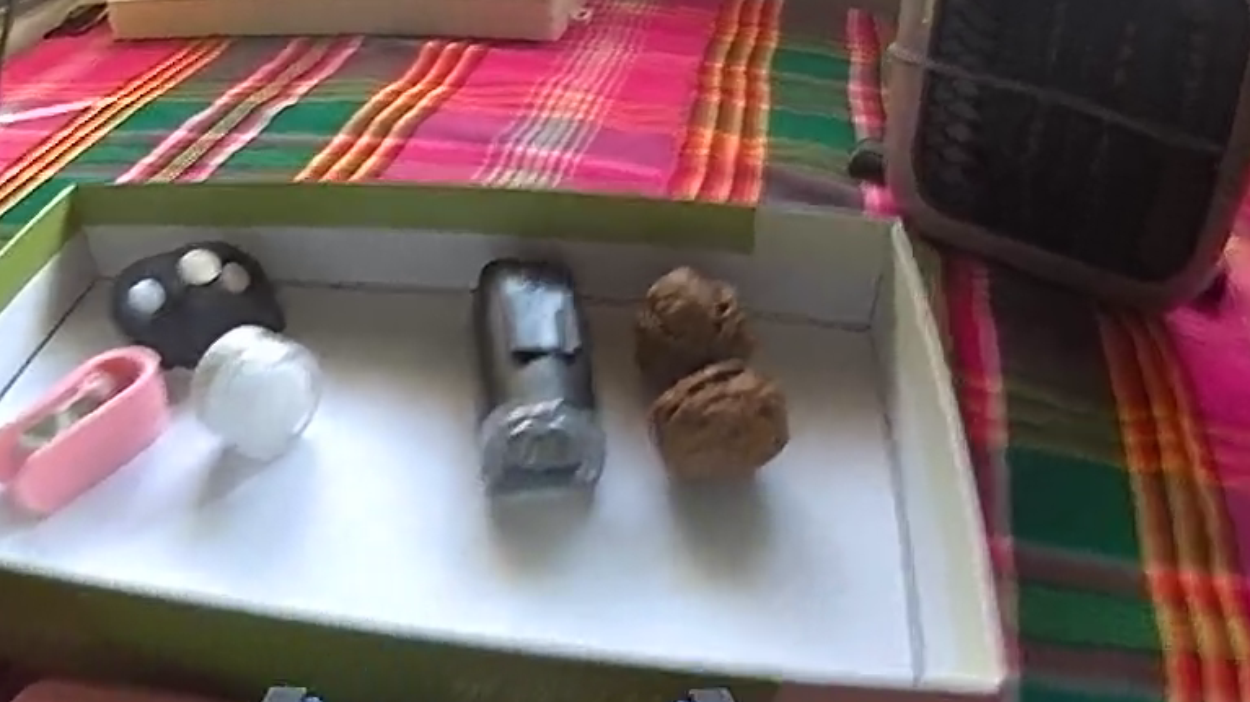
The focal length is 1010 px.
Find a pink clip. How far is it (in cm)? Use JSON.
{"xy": [110, 404], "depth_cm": 22.6}
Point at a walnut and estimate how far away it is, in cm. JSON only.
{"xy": [717, 425], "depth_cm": 20.9}
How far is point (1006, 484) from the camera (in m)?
0.220
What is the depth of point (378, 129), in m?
0.366
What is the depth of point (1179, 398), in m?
0.240
